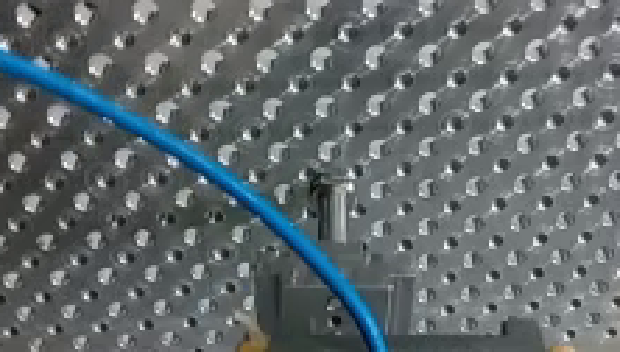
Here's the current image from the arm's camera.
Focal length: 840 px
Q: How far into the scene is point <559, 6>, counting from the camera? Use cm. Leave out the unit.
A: 30.3
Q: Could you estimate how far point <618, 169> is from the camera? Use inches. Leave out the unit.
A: 13.4
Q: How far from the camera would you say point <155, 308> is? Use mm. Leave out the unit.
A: 388
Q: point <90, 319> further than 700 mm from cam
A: No.
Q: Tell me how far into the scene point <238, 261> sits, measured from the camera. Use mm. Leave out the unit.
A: 372
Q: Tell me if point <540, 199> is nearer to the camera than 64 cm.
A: Yes.
